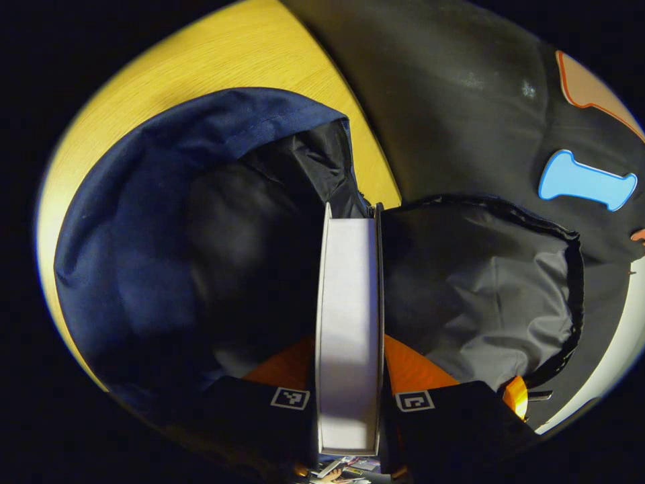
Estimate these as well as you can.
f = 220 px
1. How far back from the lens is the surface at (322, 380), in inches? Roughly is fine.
Approximately 3 in
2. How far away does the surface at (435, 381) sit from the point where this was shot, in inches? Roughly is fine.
Approximately 3 in
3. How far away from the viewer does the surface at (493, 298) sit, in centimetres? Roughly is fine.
Approximately 11 cm
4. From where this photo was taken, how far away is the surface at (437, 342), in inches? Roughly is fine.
Approximately 4 in
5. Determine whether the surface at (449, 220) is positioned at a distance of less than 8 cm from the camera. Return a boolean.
False
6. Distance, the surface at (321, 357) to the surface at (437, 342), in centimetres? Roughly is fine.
Approximately 8 cm
